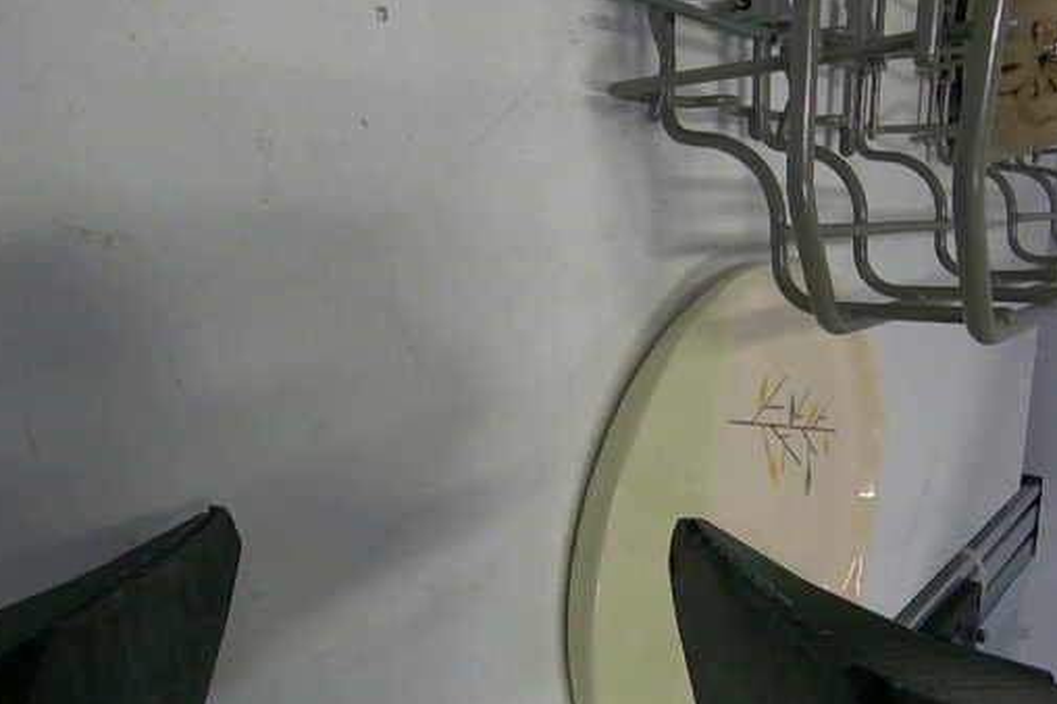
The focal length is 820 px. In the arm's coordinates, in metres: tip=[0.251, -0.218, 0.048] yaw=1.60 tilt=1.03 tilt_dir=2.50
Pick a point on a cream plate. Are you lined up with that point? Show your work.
Cream plate: at (745, 428)
Spot straight below the gripper: (333, 498)
Offset right in the picture ≈ 0.178 m
Offset up in the picture ≈ 0.000 m
Picture right, in the arm's axes = (cos(yaw), sin(yaw)) = (cos(1.60), sin(1.60)) = (-0.029, 1.000)
Picture up, in the arm's axes = (-sin(yaw), cos(yaw)) = (-1.000, -0.029)
Move = offset right * picture right + offset up * picture up = 0.178 * (-0.029, 1.000) + 0.000 * (-1.000, -0.029) = (-0.005, 0.178) m
Goal = tip + move = (0.251, -0.218) + (-0.005, 0.178) = (0.246, -0.040) m
Distance to move = sqrt((-0.005)^2 + 0.178^2) = 0.178 m
Lined up (within 0.02 m)? 0.178 >= 0.02, so no
